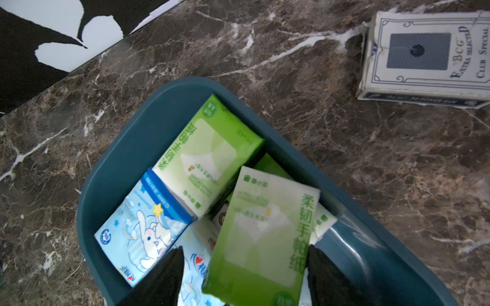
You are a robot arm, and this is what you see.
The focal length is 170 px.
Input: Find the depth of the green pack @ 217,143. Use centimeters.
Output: 12.0
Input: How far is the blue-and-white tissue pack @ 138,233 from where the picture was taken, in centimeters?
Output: 13.1
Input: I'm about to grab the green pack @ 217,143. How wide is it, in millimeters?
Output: 69
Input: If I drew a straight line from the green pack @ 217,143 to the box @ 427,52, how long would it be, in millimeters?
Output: 179
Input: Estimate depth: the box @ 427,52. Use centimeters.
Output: 13.6
